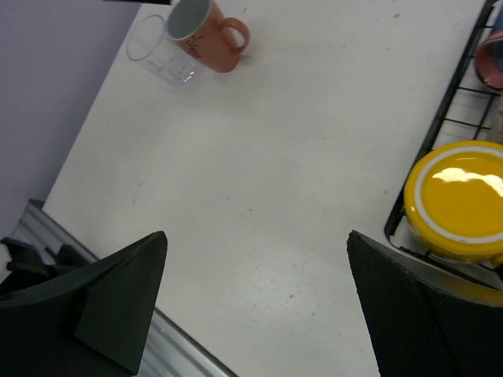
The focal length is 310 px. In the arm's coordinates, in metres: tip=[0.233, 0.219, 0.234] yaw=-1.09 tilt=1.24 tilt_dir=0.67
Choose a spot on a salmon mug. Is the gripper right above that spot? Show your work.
Salmon mug: pixel (191, 19)
Spot straight below the gripper: (352, 265)
Gap right in the image ≈ -0.181 m
Gap up in the image ≈ 0.354 m
Image right, in the arm's axes = (cos(yaw), sin(yaw)) = (cos(-1.09), sin(-1.09)) = (0.462, -0.887)
Image up, in the arm's axes = (-sin(yaw), cos(yaw)) = (0.887, 0.462)
Move = gap right × image right + gap up × image up = -0.181 × (0.462, -0.887) + 0.354 × (0.887, 0.462) = (0.230, 0.324) m
New position = tip + move = (0.233, 0.219) + (0.230, 0.324) = (0.463, 0.543) m
Distance to move = √(0.230² + 0.324²) = 0.397 m
Lined up (within 0.02 m)? 0.397 ≥ 0.02, so no
